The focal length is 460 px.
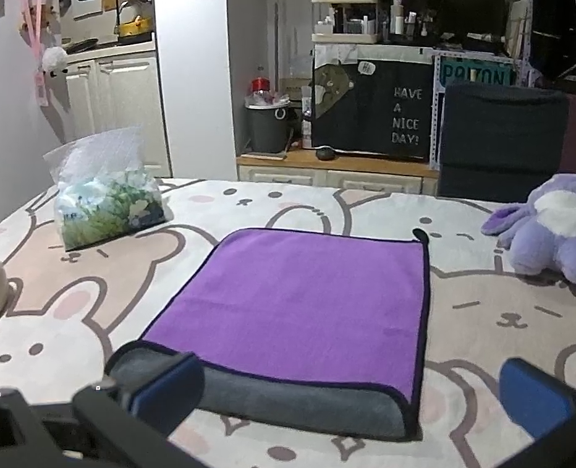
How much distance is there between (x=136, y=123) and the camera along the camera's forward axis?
2590 millimetres

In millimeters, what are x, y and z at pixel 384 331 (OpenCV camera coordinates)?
(100, 102, 467)

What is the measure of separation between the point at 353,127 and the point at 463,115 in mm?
1108

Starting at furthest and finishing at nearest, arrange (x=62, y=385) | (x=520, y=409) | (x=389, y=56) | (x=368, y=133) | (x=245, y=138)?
(x=245, y=138) → (x=368, y=133) → (x=389, y=56) → (x=62, y=385) → (x=520, y=409)

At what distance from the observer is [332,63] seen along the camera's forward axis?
2.18 metres

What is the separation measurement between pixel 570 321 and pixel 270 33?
246.3 centimetres

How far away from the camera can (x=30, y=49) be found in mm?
1094

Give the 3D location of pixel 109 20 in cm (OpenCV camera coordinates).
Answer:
(-125.2, -143.9, 273.2)

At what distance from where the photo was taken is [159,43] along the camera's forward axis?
2277 mm

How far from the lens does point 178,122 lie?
97.66 inches

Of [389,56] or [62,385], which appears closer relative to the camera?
[62,385]

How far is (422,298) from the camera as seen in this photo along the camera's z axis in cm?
51.0

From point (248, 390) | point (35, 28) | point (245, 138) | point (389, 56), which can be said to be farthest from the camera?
point (245, 138)

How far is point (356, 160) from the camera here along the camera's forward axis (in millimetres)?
2344

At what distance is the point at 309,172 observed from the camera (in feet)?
7.82

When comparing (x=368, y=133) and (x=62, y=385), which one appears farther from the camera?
(x=368, y=133)

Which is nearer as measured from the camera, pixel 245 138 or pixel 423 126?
pixel 423 126

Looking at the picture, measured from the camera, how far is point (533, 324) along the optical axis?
0.46 meters

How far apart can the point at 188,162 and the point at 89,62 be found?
0.91 meters

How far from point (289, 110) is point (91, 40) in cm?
152.5

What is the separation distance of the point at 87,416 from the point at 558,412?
10.0 cm

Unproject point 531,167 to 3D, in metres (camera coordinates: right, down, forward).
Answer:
(0.725, -0.208, 1.239)

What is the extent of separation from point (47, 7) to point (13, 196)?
1.808 ft
